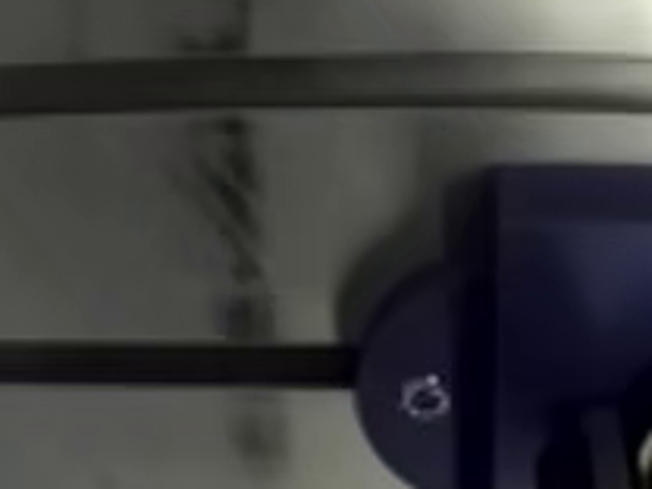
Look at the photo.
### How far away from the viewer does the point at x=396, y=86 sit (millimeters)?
189 millimetres

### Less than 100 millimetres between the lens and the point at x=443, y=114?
no

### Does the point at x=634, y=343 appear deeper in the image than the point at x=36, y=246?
no

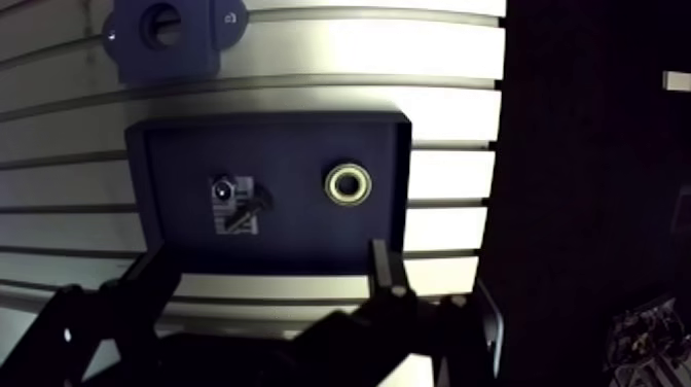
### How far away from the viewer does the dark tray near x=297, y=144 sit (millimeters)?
291 millimetres

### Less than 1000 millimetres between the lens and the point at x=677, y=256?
no

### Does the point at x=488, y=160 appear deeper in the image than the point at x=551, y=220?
no

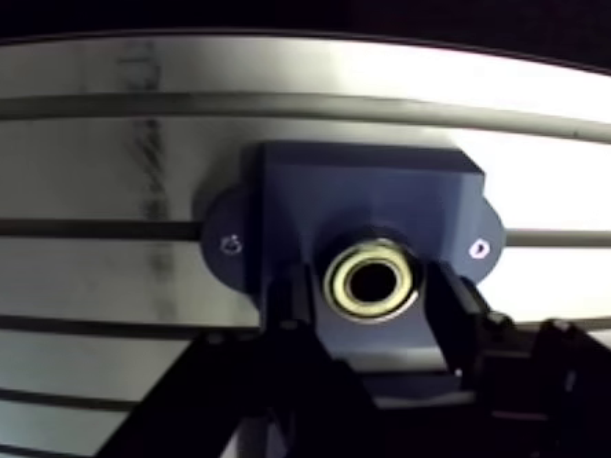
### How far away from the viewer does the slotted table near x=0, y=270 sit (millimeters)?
200 millimetres

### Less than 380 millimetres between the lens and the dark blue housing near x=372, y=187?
yes

